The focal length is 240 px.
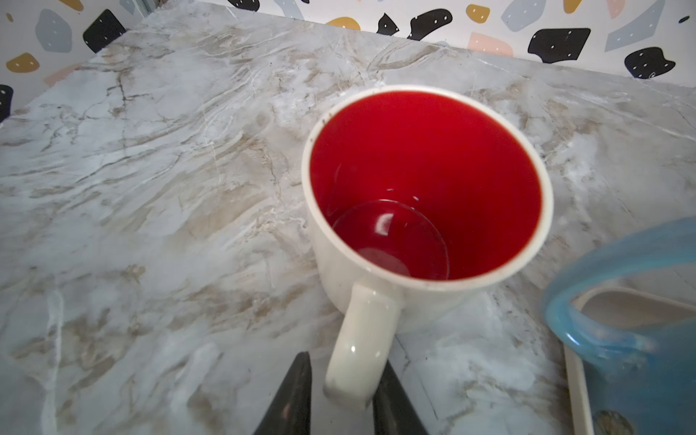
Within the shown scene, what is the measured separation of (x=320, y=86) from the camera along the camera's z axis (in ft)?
0.78

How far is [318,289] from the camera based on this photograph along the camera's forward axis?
144 millimetres

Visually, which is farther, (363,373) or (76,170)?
(76,170)

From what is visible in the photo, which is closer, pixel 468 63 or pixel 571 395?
pixel 571 395

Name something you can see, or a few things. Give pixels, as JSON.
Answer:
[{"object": "mug", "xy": [425, 189]}]

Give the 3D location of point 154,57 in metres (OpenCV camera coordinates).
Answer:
(-0.195, -0.164, 0.252)

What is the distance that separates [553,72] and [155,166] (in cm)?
38.9

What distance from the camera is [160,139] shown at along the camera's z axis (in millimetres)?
198

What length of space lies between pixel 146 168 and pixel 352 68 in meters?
0.20

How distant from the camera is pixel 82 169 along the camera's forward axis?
182 mm

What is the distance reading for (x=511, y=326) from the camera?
138 mm

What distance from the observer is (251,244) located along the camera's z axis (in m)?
0.16

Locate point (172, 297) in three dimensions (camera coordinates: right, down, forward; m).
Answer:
(-0.099, 0.038, 0.140)

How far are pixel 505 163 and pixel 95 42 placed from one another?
18.43 inches

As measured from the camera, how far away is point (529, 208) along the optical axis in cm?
8.1

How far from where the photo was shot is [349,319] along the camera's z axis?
7.0 centimetres

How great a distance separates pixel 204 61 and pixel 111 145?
122 mm
